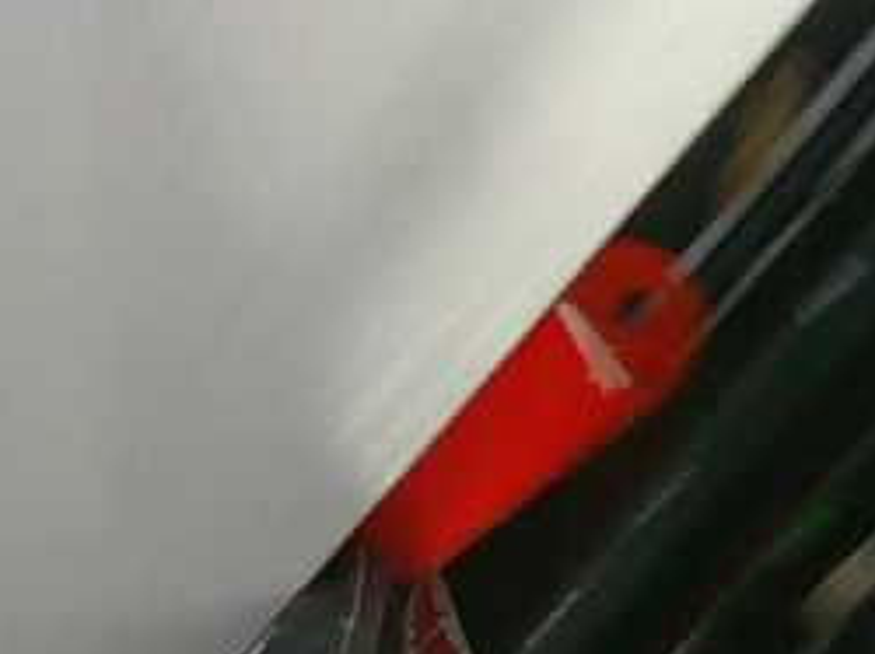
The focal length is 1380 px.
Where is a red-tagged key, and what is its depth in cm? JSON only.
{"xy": [603, 354], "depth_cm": 13.4}
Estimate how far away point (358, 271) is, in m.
0.110
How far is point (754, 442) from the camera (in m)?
0.143
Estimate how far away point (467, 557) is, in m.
0.147
